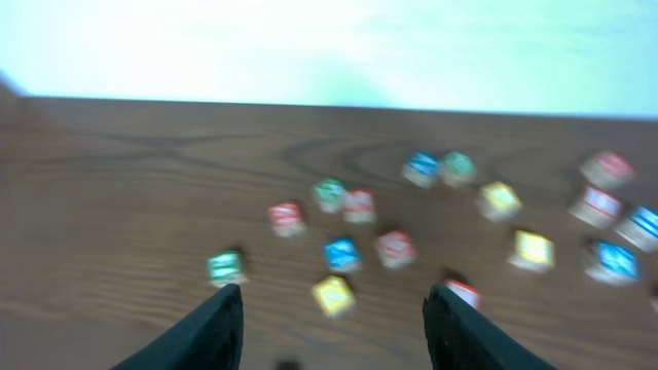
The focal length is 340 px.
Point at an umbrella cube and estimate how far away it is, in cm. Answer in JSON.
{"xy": [422, 168], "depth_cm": 43.6}
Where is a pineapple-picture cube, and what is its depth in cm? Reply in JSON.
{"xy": [531, 257], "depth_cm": 36.9}
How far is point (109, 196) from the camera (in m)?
0.482
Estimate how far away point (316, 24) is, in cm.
42.1
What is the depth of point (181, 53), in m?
0.489
